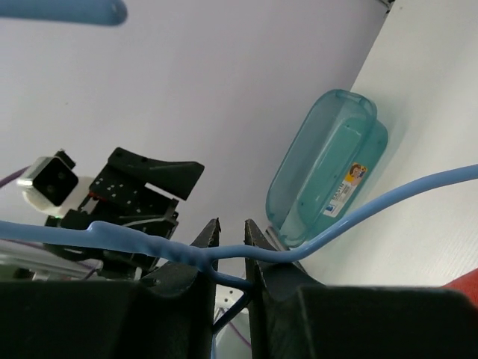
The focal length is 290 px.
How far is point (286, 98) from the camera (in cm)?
81.2
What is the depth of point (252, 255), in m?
0.096
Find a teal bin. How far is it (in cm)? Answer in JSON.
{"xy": [339, 143], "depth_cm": 73.8}
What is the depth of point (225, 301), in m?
0.602
